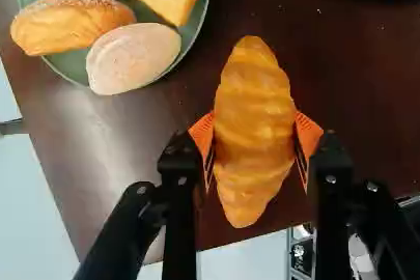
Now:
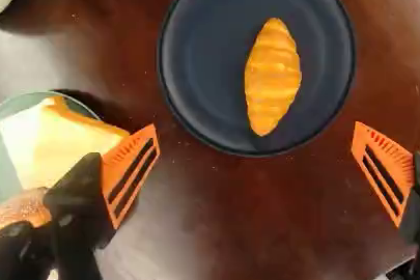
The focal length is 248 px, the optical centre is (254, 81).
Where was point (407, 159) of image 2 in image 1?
moved
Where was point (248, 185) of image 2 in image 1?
[358, 37]
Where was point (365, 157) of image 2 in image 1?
moved
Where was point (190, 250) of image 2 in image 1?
hidden
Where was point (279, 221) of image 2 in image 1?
[385, 87]
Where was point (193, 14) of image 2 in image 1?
out of view
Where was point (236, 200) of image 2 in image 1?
[338, 54]
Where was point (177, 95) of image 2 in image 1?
out of view
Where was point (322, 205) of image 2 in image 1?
out of view
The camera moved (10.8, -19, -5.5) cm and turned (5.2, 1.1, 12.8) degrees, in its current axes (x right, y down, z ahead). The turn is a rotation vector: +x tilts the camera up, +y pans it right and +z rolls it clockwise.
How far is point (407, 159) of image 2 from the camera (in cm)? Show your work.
Same point in image 1: it moved, so can't triangulate
Estimated depth ≈ 13.4 cm
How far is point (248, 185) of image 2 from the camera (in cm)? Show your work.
Same point in image 1: (358, 37)
Lens distortion: small
Corrected for the turn = (358, 37) rotated by (-5.2, -1.1, -12.8) degrees = (341, 39)
Parallax in y = 39 − 185 = -146 px
Pixels from centre = 39 − 81 = -42 px
Depth = (focal length × move down − pixels from centre × move ahead) / parallax = (248 × (-19) − (-42) × (-5.5)) / (-146) = (-4712 − 231) / (-146) = -4943 / (-146) = 33.9 cm
